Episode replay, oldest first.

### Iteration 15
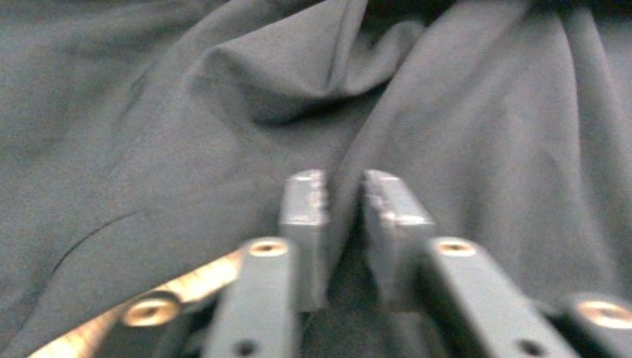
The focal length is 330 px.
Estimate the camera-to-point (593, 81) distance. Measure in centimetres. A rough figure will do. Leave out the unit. 15
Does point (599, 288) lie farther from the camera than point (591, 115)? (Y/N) N
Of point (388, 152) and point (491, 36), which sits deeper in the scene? point (491, 36)

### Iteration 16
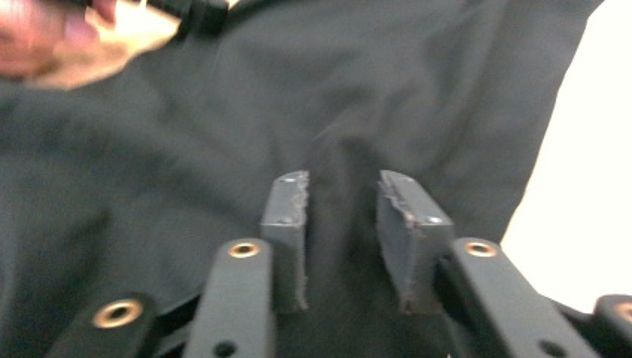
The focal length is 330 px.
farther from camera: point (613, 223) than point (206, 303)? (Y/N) Y

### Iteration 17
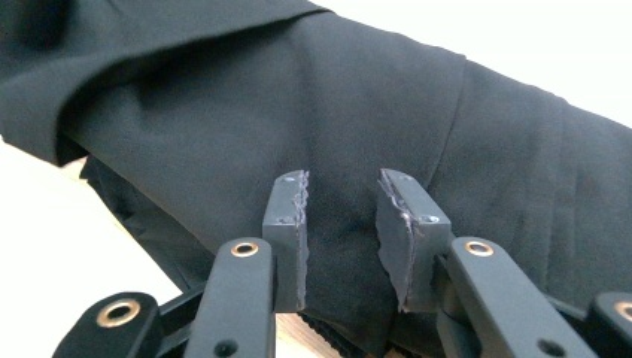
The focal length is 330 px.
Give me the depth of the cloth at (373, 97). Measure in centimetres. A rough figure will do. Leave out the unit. 11

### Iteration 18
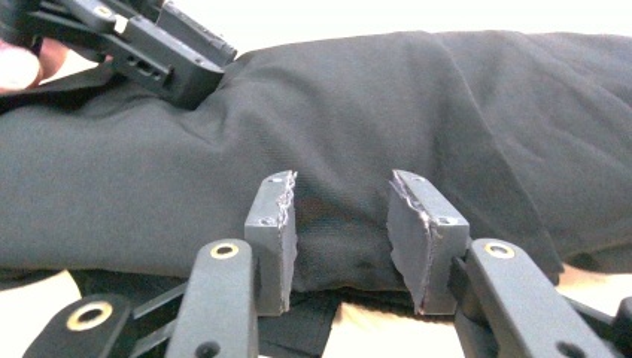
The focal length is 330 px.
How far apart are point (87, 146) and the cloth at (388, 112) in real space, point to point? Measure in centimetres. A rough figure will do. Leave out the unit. 11
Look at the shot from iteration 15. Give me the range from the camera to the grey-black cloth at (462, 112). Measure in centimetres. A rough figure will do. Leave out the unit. 14
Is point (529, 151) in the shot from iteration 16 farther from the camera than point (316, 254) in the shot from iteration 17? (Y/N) Y
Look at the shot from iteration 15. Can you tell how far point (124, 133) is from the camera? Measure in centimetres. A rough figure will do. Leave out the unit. 14
